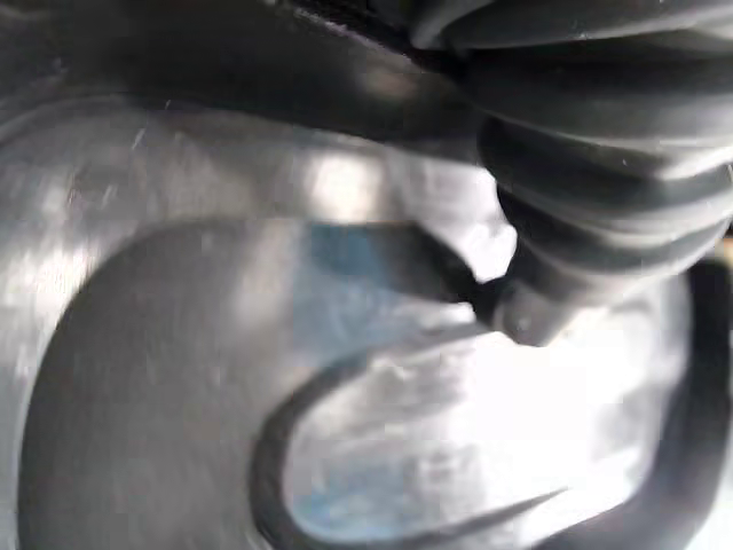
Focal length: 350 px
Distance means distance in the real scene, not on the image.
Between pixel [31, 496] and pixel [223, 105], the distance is 0.09m.
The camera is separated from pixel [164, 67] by 0.07m.
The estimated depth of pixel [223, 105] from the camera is 0.07m.
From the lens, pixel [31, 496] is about 0.07m away.
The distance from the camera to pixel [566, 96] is 0.04m.
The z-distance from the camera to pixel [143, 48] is 0.06m.
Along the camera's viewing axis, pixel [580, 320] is 0.09m out.
